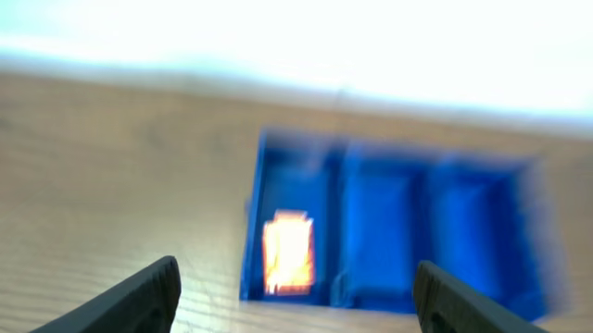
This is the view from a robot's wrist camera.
* **lateral move to align with the orange candy seen at column 289, row 253 (cm; positive means right):** -1.4
* **the orange candy seen at column 289, row 253 depth along approach from fingertips (cm):** 20.4
* **range to the blue three-compartment tray seen at column 389, row 230 from gripper tips (cm):** 35.4
